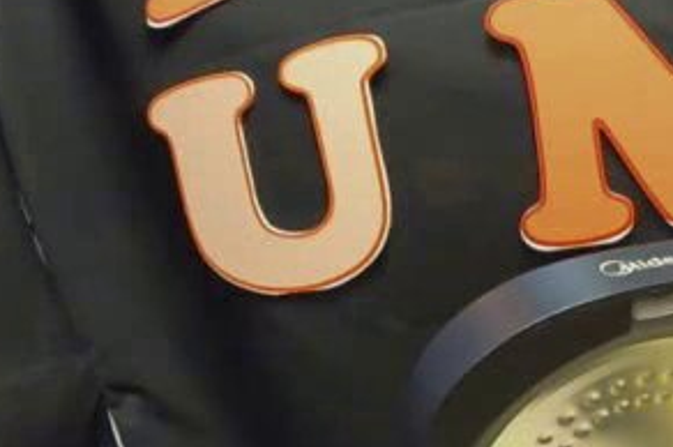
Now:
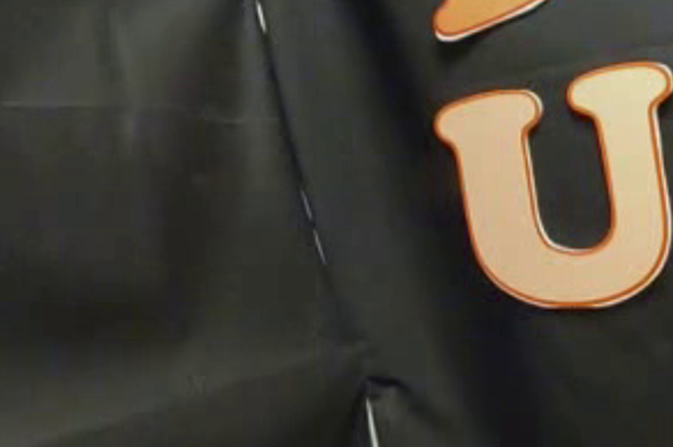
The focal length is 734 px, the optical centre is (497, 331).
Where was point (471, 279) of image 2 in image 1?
[196, 273]
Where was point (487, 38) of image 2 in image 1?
[198, 21]
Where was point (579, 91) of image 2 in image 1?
[291, 68]
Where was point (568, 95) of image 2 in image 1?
[279, 74]
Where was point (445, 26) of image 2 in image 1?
[157, 12]
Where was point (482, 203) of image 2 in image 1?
[200, 193]
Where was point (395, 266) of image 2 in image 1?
[117, 267]
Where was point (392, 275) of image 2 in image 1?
[116, 276]
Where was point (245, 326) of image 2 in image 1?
out of view
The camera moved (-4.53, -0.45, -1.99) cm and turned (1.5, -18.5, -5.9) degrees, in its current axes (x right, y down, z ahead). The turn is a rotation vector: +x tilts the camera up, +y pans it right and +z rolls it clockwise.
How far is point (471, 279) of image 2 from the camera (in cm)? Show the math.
Match in image 1: (196, 273)
Lens distortion: too large to triangulate
Depth by eye ≈ 101.5 cm
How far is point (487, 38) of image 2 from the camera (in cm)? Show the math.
Match in image 1: (198, 21)
Lens distortion: too large to triangulate
Depth by eye ≈ 88.6 cm
